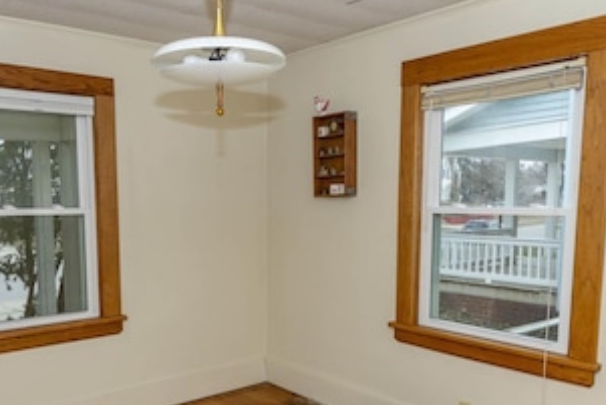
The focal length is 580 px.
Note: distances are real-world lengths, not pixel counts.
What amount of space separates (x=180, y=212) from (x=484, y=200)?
197 centimetres

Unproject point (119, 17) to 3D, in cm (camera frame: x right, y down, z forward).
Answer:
(-102, -100, 326)

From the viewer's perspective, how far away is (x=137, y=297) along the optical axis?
3732 millimetres

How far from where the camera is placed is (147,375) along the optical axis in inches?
148

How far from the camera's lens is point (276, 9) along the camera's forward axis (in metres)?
3.23

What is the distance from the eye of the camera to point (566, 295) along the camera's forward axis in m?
2.83

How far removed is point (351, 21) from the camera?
3499 millimetres

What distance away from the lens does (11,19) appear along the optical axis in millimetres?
3233

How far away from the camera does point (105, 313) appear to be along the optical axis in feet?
11.7

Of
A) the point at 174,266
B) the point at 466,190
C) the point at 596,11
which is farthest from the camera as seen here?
the point at 174,266

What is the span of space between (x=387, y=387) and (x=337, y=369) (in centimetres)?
44

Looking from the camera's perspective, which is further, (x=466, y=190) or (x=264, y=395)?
(x=264, y=395)

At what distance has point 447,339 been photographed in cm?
323

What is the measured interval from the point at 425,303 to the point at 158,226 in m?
1.80

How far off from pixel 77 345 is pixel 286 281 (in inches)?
61.6

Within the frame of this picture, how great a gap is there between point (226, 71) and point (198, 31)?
6.07 ft

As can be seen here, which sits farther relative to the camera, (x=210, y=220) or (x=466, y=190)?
(x=210, y=220)

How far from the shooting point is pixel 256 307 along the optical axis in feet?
14.5

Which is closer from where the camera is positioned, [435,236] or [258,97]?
[435,236]

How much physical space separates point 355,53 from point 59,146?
1916mm

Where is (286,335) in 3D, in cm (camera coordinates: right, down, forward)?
(-13, 101, 428)

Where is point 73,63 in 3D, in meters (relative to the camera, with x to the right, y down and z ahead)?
(-1.38, -0.81, 3.48)

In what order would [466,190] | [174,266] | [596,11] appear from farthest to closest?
[174,266] → [466,190] → [596,11]
